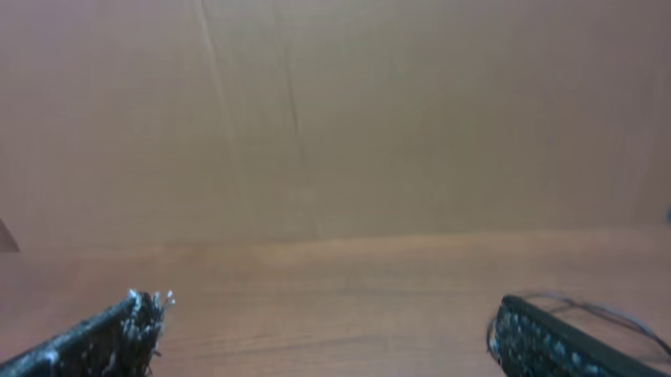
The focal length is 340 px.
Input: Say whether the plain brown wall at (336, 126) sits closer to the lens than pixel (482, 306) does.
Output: No
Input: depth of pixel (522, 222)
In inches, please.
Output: 26.4 in
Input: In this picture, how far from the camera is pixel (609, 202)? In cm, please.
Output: 62.8 cm
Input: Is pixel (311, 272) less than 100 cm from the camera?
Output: Yes
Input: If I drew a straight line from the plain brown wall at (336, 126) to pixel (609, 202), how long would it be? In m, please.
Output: 0.531 m
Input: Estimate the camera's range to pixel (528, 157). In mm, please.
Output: 613 mm
